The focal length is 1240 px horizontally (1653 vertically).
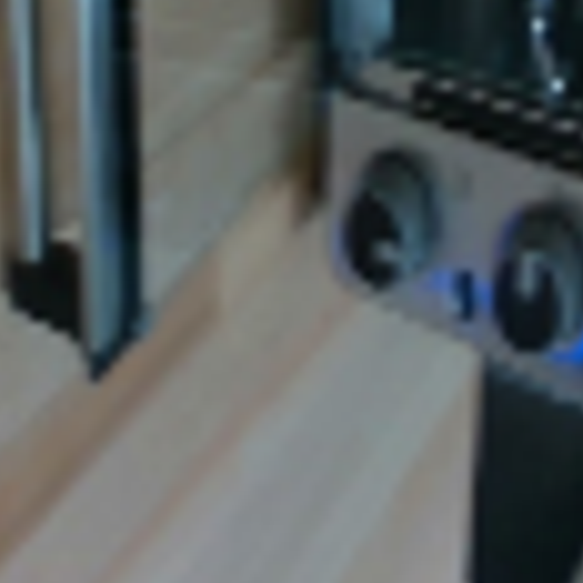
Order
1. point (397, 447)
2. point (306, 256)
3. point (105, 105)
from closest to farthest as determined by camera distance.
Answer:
point (105, 105) → point (306, 256) → point (397, 447)

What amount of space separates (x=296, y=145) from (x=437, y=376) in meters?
0.241

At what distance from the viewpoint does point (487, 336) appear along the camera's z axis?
0.520 metres

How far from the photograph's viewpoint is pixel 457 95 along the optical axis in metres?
0.508

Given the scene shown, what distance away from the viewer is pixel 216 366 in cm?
52.4

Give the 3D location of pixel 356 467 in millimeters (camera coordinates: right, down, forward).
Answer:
(35, 70, 669)

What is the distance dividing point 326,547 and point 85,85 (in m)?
0.350

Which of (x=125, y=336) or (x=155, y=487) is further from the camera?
(x=155, y=487)

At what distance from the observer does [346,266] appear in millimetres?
552

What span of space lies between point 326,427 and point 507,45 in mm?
178

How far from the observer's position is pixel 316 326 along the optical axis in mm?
598

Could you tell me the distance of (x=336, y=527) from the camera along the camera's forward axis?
66.0 cm

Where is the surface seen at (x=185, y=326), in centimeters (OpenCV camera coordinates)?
(-4.3, 1.1, 49.8)

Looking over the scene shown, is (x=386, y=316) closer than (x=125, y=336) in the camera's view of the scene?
No

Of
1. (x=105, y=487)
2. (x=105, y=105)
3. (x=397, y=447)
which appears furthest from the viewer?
(x=397, y=447)

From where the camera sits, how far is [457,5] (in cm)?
55.9

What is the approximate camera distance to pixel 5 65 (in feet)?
1.206

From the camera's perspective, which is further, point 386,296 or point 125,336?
point 386,296

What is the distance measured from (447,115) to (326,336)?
13.1 cm

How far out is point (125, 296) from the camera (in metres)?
0.380

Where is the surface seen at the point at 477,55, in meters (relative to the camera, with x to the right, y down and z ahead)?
(0.078, -0.074, 0.525)

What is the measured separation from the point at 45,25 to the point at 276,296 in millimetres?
215

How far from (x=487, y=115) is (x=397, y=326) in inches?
7.65
